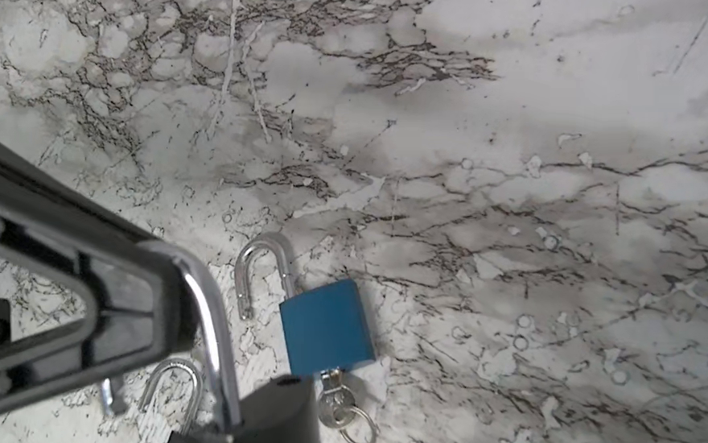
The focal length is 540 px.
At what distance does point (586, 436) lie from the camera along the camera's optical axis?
0.698 feet

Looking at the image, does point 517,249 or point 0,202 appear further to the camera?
point 517,249

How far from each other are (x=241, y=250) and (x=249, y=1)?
0.155 m

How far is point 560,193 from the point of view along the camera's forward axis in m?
0.245

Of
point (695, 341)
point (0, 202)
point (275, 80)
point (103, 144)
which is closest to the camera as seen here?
point (0, 202)

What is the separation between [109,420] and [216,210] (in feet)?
0.392

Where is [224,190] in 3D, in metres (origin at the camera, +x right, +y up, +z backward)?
(-0.074, 0.016, -0.292)

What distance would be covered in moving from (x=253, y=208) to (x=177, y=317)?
0.201 metres

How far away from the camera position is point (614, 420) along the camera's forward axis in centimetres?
21.3

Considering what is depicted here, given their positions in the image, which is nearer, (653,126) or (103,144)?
(653,126)

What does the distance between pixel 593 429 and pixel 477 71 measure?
0.152 meters

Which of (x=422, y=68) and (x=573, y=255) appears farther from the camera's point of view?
(x=422, y=68)

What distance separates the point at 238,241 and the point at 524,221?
0.444 feet

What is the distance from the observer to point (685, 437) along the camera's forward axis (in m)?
0.206

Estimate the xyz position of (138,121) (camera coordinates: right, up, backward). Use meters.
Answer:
(-0.141, 0.061, -0.331)

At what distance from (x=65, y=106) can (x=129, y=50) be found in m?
0.061

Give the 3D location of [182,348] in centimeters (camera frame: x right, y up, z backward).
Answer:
(-3.0, -2.1, -8.9)

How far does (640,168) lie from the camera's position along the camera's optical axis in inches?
9.45

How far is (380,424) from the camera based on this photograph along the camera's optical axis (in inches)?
9.07

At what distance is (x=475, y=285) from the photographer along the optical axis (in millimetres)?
241

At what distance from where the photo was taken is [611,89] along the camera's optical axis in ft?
0.835

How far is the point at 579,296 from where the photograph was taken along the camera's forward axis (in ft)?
0.752

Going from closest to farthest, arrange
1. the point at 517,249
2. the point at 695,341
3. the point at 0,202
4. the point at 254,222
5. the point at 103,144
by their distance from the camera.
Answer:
the point at 0,202 < the point at 695,341 < the point at 517,249 < the point at 254,222 < the point at 103,144
